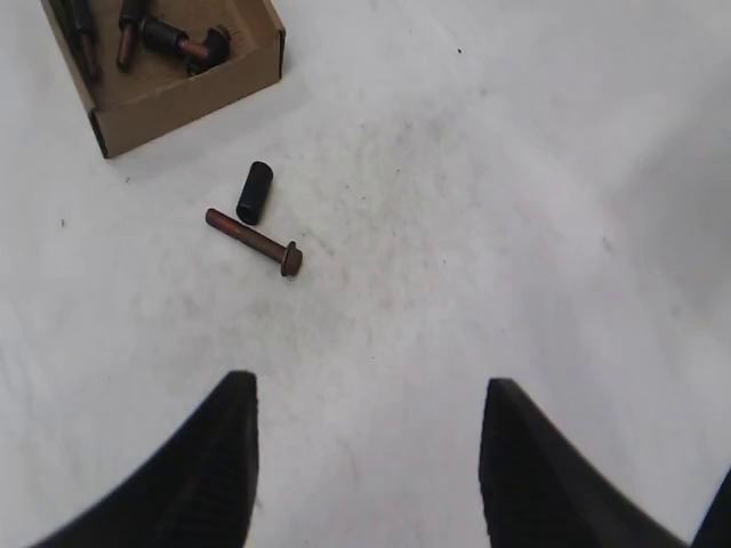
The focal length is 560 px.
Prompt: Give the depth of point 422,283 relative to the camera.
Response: 358 millimeters

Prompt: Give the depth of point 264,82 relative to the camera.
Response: 394 millimeters

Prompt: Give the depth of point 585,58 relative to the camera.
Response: 467 millimeters

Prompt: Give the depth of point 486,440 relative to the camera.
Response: 112 millimeters

